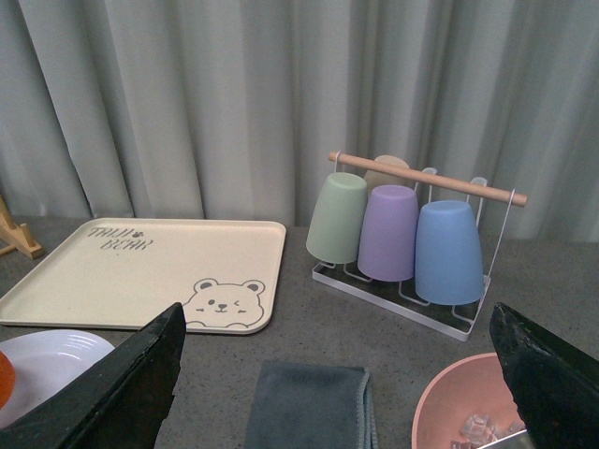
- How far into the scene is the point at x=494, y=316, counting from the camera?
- Maybe 99 mm.
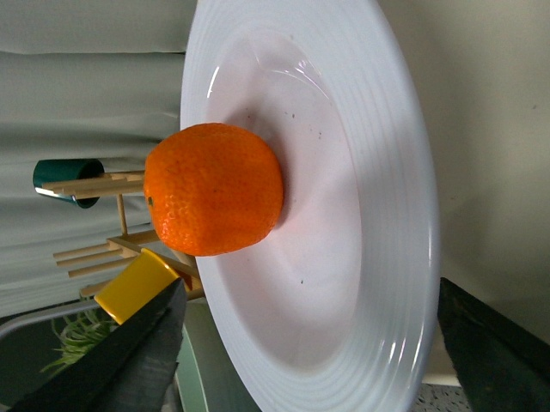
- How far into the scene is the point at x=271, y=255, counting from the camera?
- Maybe 213 mm.
